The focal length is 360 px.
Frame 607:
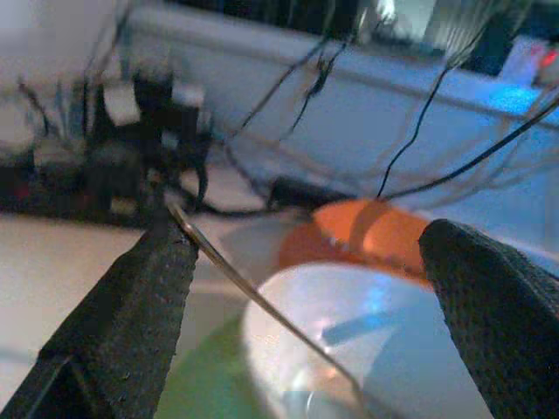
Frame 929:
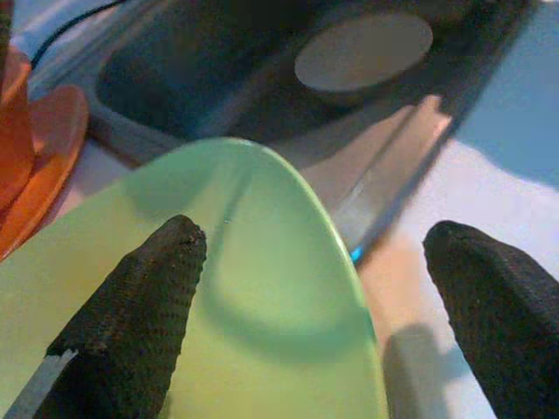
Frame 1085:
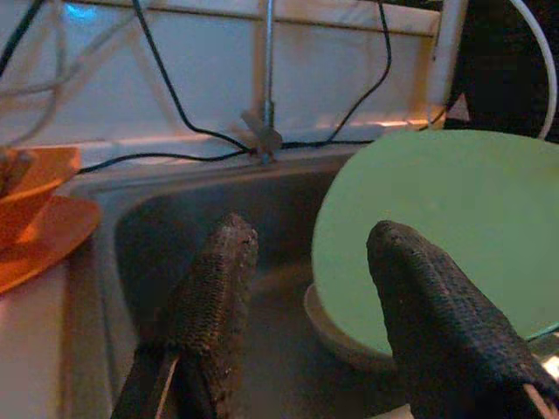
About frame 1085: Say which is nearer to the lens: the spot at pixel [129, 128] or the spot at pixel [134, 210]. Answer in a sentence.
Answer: That's the spot at pixel [134, 210].
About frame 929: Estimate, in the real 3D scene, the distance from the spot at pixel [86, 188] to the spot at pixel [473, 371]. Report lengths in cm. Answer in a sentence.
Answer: It comes to 26.1 centimetres.
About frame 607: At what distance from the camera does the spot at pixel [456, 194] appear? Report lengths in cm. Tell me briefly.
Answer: Roughly 51.0 centimetres from the viewpoint.
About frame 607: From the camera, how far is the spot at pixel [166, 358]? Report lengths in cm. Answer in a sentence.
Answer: That's 7.9 centimetres.
